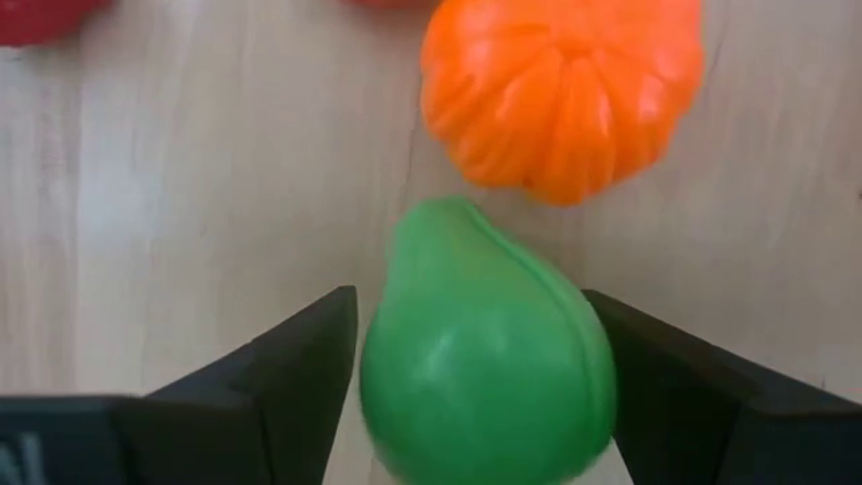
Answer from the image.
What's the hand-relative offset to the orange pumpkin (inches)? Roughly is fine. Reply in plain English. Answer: Shift 0 inches to the right, 2 inches up and 1 inch back.
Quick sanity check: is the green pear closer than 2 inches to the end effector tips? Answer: Yes.
